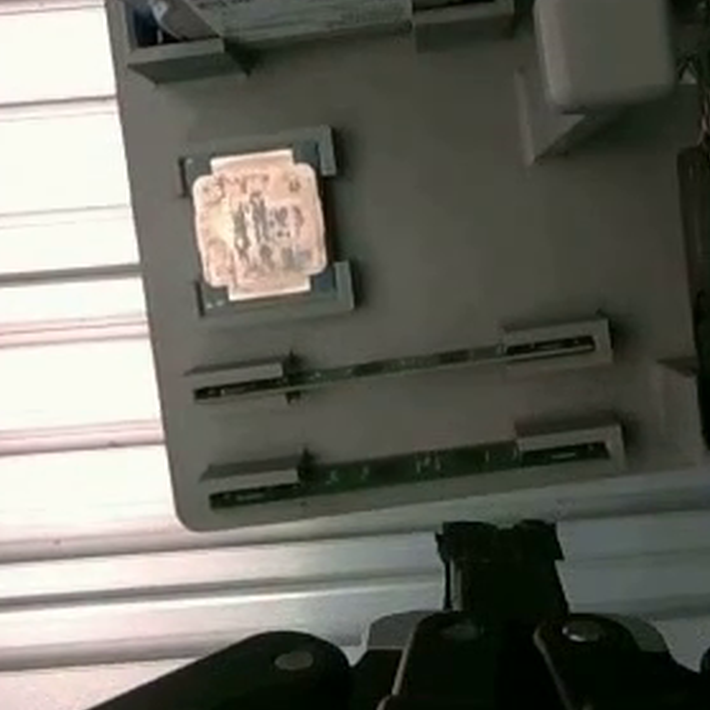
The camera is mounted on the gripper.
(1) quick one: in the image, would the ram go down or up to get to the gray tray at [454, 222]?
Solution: Up.
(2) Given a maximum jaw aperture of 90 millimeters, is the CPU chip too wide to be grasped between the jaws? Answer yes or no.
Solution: No.
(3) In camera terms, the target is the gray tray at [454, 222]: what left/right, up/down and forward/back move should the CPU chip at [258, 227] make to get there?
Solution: Right by 67 millimeters, up by 2 millimeters, forward by 13 millimeters.
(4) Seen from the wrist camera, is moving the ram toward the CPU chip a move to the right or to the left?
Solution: Left.
